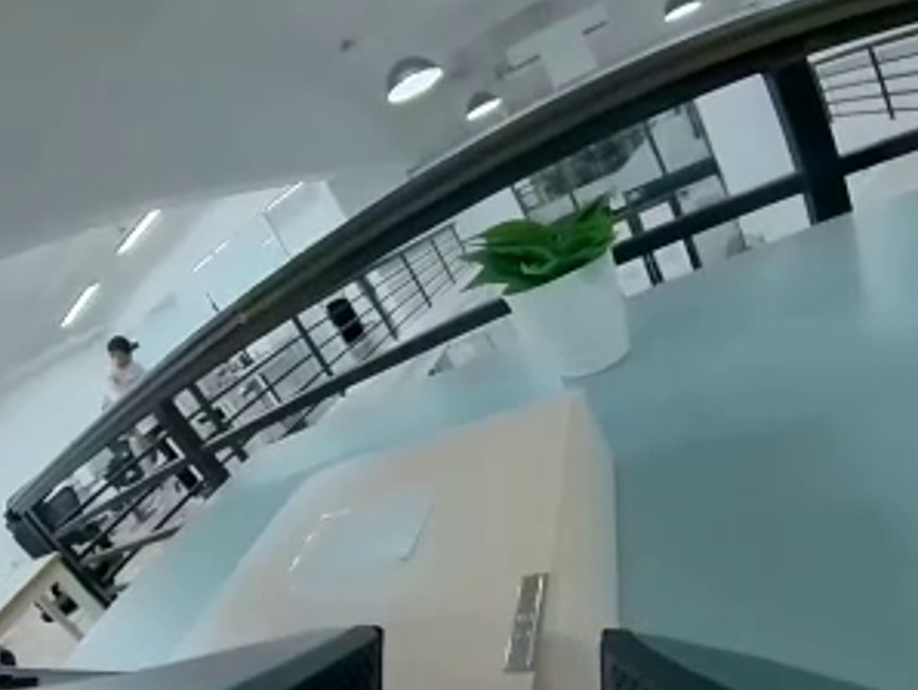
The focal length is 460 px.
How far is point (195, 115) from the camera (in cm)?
265.5
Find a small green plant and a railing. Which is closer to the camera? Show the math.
Small green plant: pixel (522, 257), depth: about 36.8 cm
Railing: pixel (170, 426), depth: about 100.6 cm
Depths: 36.8 < 100.6
Closer: small green plant
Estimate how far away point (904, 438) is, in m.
0.183
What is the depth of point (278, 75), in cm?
338.7
